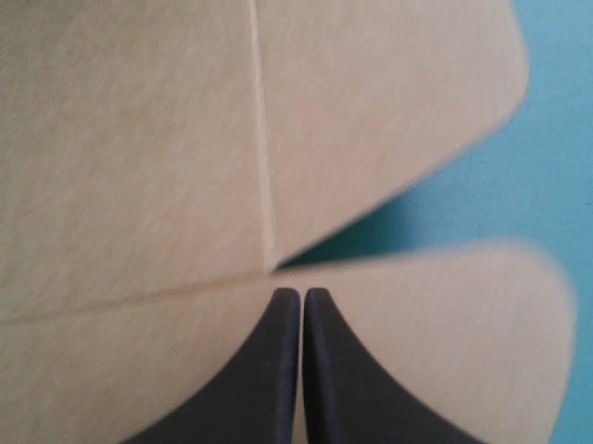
From where this photo was taken, how far away is the surface at 591,256?
A: 43 cm
B: 22 cm

B

What's the z-distance of the surface at 553,273 from the camera?
A: 22 cm
B: 12 cm

A

Say how far the surface at 591,256 is from the surface at 546,305.
A: 2 cm
B: 4 cm

B

Give an estimate of the distance between the surface at 580,363 and the surface at 573,119.
A: 13 cm
B: 38 cm
C: 22 cm
D: 7 cm

A

Compute the depth of the surface at 573,119 in camera coordinates.
A: 12 cm
B: 25 cm

B

